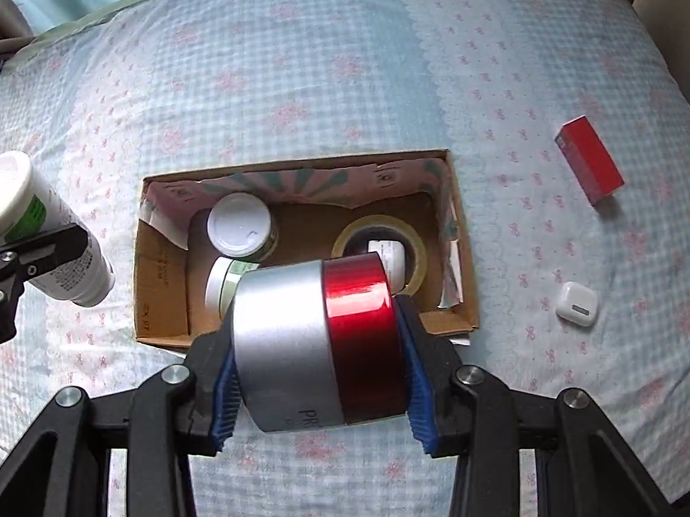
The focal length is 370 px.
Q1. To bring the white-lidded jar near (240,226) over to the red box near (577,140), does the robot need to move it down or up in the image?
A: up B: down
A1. A

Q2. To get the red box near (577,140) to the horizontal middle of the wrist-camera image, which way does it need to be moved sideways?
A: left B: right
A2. A

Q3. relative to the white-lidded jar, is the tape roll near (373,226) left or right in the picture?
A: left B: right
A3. B

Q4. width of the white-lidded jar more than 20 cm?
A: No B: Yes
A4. A

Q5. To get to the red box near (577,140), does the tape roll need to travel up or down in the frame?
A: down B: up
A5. B

